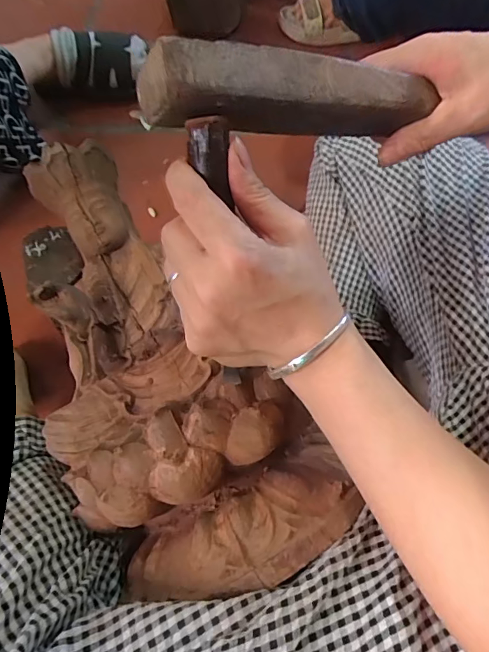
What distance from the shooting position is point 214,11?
810mm

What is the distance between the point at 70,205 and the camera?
16.19 inches

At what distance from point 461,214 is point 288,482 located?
0.956 ft

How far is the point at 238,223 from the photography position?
214 mm

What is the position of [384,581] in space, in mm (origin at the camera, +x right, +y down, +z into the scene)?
(76, 138, 238)

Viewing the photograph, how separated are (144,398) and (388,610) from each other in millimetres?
195

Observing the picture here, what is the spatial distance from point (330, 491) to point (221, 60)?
0.253m

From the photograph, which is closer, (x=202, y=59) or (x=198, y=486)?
(x=202, y=59)

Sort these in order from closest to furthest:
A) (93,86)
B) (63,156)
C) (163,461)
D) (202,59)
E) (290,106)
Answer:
1. (202,59)
2. (290,106)
3. (163,461)
4. (63,156)
5. (93,86)

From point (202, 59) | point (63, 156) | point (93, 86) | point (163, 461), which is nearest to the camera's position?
point (202, 59)

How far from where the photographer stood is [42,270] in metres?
0.434

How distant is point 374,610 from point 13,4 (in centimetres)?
118.6

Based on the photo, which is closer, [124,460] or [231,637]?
[231,637]

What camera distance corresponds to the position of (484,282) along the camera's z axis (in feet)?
1.167

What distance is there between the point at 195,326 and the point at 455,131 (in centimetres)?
21.2

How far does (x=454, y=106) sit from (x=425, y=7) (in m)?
0.416

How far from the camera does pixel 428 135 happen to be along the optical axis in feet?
0.950

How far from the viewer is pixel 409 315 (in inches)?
17.94

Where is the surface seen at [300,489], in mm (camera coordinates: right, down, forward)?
(36, 105, 281)

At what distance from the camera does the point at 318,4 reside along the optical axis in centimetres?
79.5

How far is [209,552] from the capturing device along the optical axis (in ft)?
0.862

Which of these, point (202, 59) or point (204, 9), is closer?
point (202, 59)

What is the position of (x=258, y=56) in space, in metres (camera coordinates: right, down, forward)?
(0.007, -0.136, 0.223)
